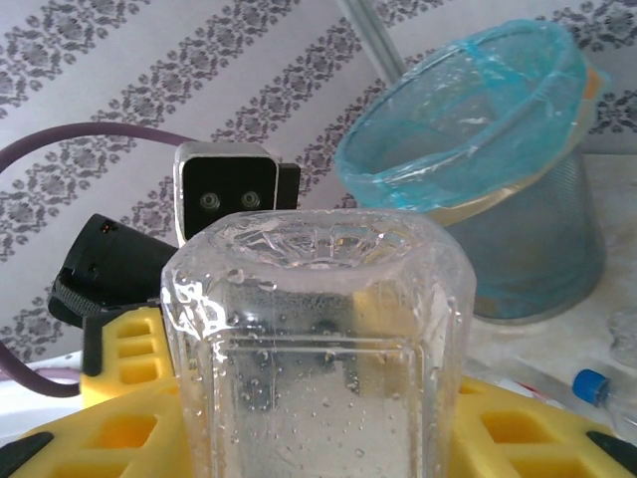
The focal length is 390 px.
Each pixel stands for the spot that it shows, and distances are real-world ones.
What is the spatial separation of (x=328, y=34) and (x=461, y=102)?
1.063ft

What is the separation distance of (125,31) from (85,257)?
0.511 metres

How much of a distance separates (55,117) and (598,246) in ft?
2.465

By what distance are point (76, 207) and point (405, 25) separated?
0.642m

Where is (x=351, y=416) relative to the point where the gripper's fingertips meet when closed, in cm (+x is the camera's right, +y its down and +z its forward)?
(0.4, -0.9, -3.4)

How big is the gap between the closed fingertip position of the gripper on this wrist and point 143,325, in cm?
8.1

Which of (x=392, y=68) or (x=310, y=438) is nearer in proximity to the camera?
(x=310, y=438)

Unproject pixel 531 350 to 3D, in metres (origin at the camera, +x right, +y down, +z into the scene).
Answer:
(0.259, 0.129, 0.471)

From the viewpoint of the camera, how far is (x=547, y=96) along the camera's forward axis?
1.050 feet

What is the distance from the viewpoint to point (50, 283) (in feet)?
1.985

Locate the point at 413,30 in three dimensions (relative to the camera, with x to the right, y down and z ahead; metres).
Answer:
(0.172, -0.385, 0.702)

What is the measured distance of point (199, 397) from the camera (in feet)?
0.207

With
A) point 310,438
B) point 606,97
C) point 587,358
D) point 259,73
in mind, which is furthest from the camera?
point 259,73

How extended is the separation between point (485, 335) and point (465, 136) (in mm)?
281

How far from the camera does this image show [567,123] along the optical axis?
32.1 centimetres

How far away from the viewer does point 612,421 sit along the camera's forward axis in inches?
14.82

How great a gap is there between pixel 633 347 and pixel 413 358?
48.1 cm

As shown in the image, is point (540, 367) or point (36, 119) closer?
point (540, 367)

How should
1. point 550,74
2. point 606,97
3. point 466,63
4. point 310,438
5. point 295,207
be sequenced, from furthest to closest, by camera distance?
point 606,97 → point 466,63 → point 550,74 → point 295,207 → point 310,438

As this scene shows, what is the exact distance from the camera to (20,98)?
0.540 meters

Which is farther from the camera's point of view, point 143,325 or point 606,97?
point 606,97

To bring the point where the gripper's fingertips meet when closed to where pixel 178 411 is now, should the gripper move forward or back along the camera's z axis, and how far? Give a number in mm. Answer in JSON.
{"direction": "back", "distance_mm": 23}

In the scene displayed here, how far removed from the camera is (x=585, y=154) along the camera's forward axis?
636 millimetres

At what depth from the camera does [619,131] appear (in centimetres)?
57.6

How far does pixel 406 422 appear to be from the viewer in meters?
0.061

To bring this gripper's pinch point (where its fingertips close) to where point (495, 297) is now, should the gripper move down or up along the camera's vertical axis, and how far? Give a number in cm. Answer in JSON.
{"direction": "down", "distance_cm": 3.2}

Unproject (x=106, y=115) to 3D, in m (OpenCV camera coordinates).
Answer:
(-0.324, -0.195, 0.592)
